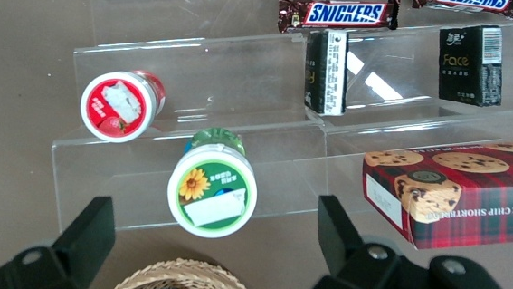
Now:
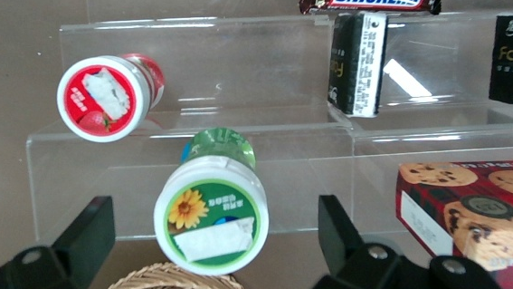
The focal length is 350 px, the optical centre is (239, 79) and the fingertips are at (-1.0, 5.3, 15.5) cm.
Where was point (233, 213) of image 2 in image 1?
[229, 186]
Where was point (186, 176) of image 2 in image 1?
[192, 158]
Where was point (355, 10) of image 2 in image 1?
[324, 28]
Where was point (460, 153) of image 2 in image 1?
[415, 142]
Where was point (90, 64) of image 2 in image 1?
[108, 78]
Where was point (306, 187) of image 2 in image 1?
[288, 175]
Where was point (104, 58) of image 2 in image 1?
[119, 73]
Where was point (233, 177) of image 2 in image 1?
[228, 158]
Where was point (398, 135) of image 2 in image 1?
[362, 129]
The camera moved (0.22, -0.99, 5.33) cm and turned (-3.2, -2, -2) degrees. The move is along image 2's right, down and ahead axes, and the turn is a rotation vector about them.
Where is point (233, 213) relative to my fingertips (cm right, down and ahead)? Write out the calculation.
Same point in image 1: (229, 186)
Lens distortion: small
Without the rotation = (229, 186) rotated by (3.2, 2, 2) degrees = (238, 165)
Disparity in y = 165 − 213 = -48 px
Pixels from centre = 165 − 79 = 86 px
Depth = (focal length × move down − pixels from centre × move ahead) ÷ disparity = (350 × (-0.99) − 86 × 5.33) ÷ (-48) = (-346.5 − 458.38) ÷ (-48) = -804.88 ÷ (-48) = 16.8 cm
Right of the camera = (x − centre x) × depth ÷ focal length = (233 − 239) × 16.8 ÷ 350 = -0.3 cm
Down from the camera = (y − centre y) × depth ÷ focal length = (213 − 79) × 16.8 ÷ 350 = 6.4 cm
From the fingertips = (right, down, depth) − fingertips = (-0.3, 6.4, 16.8) − (-1.0, 5.3, 15.5) = (0.7, 1.1, 1.3) cm
Between the fingers? maybe
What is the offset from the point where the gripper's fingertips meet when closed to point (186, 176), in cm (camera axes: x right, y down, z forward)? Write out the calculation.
Same point in image 1: (192, 158)
Lens distortion: small
Without the rotation = (192, 158) rotated by (3.2, 2, 2) degrees = (202, 136)
Disparity in y = 136 − 176 = -40 px
Pixels from centre = 136 − 79 = 57 px
Depth = (focal length × move down − pixels from centre × move ahead) ÷ disparity = (350 × (-0.99) − 57 × 5.33) ÷ (-40) = (-346.5 − 303.81) ÷ (-40) = -650.31 ÷ (-40) = 16.3 cm
Right of the camera = (x − centre x) × depth ÷ focal length = (186 − 239) × 16.3 ÷ 350 = -2.5 cm
Down from the camera = (y − centre y) × depth ÷ focal length = (176 − 79) × 16.3 ÷ 350 = 4.5 cm
From the fingertips = (right, down, depth) − fingertips = (-2.5, 4.5, 16.3) − (-1.0, 5.3, 15.5) = (-1.5, -0.8, 0.8) cm
Between the fingers? maybe
